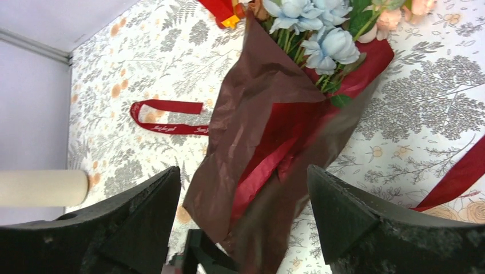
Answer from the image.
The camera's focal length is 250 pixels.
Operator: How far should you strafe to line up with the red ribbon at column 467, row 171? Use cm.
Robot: right by 25.9
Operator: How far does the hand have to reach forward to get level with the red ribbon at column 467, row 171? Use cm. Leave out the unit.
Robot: 7.2
